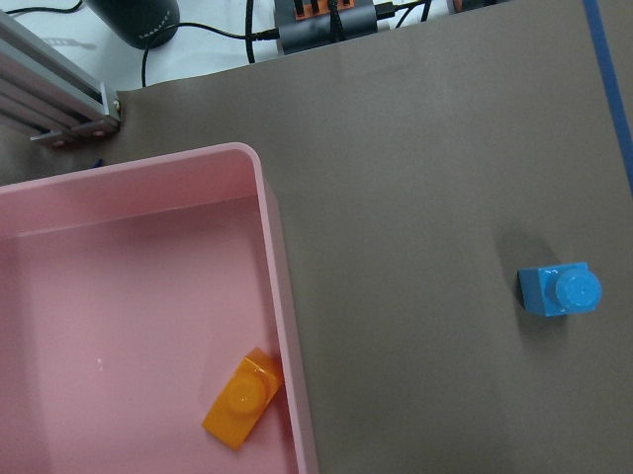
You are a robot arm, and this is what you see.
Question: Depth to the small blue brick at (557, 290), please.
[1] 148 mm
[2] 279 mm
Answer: 2

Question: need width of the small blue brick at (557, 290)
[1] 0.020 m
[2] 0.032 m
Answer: 2

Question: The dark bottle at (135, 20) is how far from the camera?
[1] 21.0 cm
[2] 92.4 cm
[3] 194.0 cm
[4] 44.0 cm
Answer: 4

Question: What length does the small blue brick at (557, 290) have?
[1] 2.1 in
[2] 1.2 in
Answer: 1

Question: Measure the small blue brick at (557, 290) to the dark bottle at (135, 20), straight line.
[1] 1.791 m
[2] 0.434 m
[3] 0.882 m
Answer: 2

